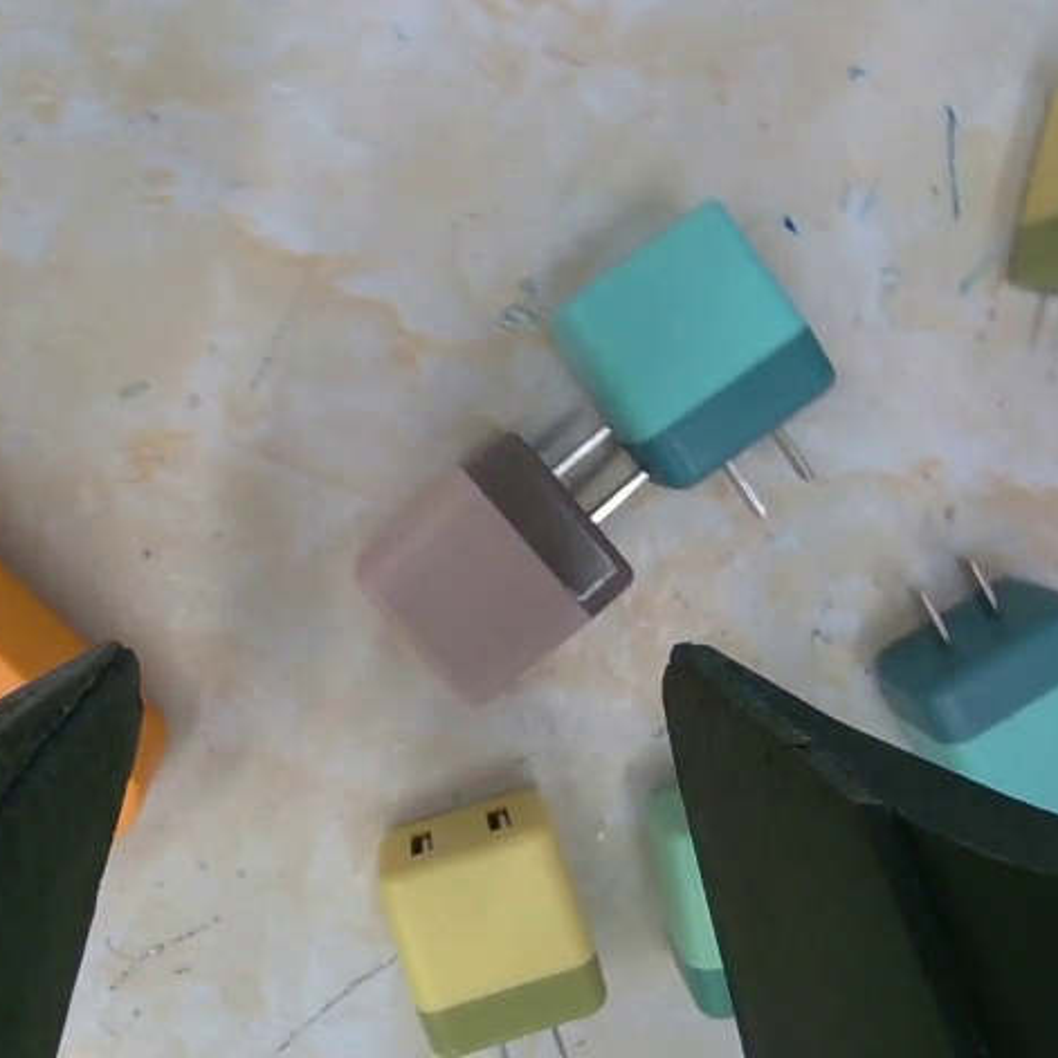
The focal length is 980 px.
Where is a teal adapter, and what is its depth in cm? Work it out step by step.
Location: (688, 344)
Endpoints: (618, 439), (799, 310)
Size in the image = √((799 − 618)² + (439 − 310)²) = 222 px
True size ≈ 4.3 cm
Depth = focal length × true size ÷ size in the image = 980 × 4.3 ÷ 222 = 19.0 cm
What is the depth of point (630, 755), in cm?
22.8
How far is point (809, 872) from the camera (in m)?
0.096
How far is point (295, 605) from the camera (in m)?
0.221
